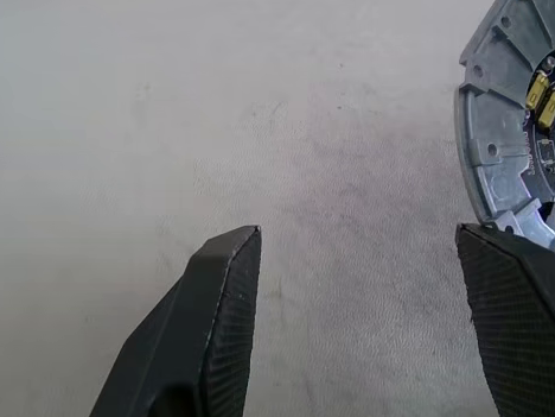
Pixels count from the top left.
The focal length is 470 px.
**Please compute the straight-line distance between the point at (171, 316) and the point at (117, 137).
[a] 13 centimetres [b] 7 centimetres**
a

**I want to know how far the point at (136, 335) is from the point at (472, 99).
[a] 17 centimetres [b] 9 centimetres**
b

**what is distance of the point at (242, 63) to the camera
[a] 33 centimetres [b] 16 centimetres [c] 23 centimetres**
c

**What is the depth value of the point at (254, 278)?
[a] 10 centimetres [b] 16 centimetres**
a

